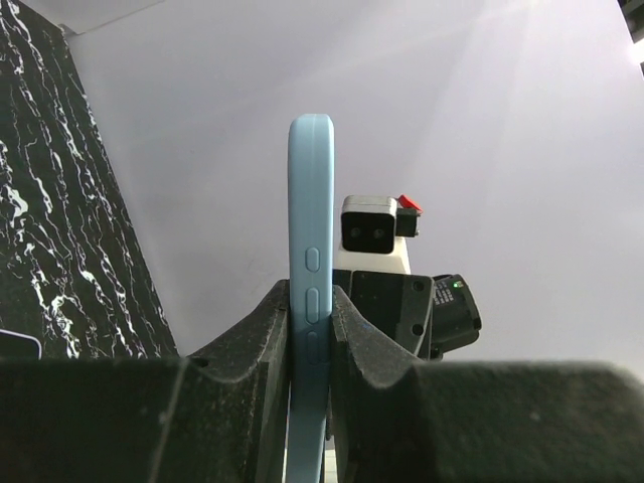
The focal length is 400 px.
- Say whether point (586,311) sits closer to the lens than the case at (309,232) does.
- No
